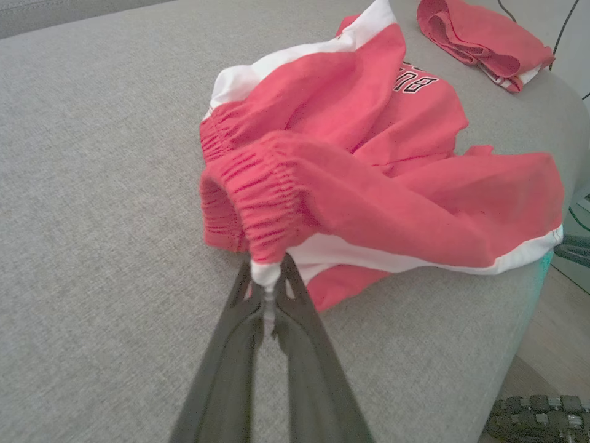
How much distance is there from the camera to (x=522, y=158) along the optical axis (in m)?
0.21

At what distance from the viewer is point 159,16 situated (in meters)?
0.29

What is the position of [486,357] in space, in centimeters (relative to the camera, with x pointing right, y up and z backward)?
(11.9, -8.5, -19.7)

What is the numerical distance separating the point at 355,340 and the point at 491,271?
0.12 m

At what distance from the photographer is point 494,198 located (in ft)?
0.66

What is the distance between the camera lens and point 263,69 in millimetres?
181

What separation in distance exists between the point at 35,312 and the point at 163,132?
5.03 inches

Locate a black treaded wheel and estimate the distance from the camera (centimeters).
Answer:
[569,419], 39.6 centimeters

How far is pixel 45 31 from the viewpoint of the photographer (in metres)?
0.24

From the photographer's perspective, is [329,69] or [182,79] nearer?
[329,69]

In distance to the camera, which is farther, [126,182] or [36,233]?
[126,182]

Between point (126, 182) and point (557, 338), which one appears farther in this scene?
point (557, 338)

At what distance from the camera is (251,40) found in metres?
0.29

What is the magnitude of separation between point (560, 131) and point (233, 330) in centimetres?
47.3

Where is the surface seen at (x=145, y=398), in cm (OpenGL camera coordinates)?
(-6.2, -7.4, -12.0)

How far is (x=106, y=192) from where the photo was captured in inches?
6.34

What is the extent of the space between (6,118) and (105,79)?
73 mm

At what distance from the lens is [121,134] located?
186 millimetres
